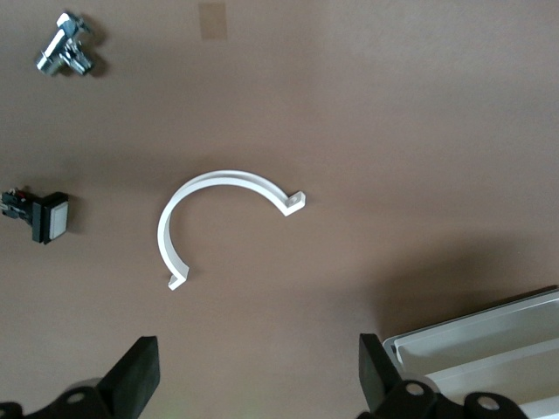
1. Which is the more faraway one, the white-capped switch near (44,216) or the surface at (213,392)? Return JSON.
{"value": "surface at (213,392)"}
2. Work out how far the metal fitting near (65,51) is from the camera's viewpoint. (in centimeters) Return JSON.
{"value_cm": 29.3}
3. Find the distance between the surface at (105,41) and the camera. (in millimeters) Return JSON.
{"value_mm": 305}
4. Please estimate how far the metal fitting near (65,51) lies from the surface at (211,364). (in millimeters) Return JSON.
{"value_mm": 438}
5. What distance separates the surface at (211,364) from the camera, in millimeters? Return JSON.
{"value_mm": 511}
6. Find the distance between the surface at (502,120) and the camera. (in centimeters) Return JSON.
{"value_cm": 35.7}
